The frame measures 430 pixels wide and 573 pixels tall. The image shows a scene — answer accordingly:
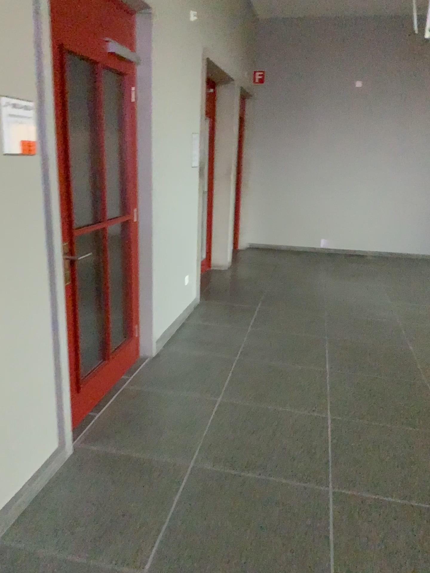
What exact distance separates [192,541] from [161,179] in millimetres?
2580

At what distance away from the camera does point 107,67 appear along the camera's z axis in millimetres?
2705

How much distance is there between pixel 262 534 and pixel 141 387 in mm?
1431

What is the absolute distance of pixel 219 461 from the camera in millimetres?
2434

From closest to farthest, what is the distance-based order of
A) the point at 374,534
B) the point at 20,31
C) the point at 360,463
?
1. the point at 20,31
2. the point at 374,534
3. the point at 360,463

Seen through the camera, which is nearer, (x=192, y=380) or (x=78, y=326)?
(x=78, y=326)

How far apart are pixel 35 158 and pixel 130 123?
1.26 metres

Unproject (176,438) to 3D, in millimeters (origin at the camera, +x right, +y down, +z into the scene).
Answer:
(-205, 874, 2611)

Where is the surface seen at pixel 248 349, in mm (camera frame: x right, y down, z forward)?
(281, 563, 3867)

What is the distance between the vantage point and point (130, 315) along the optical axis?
3430mm

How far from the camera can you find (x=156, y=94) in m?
3.45

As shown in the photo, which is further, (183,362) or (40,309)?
(183,362)

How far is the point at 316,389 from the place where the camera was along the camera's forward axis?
3.23m

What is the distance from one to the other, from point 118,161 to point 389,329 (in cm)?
290

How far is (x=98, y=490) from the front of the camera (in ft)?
7.18

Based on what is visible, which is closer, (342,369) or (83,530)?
(83,530)

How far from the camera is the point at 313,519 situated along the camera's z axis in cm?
207

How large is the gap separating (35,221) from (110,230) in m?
1.09

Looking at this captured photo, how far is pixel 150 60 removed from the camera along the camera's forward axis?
10.4ft

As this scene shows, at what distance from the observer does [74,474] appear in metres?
2.29

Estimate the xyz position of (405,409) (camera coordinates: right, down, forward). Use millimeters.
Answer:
(1217, 824, 3016)

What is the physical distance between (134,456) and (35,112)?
1.71 meters

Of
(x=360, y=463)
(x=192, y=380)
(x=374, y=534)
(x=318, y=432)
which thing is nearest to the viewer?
(x=374, y=534)
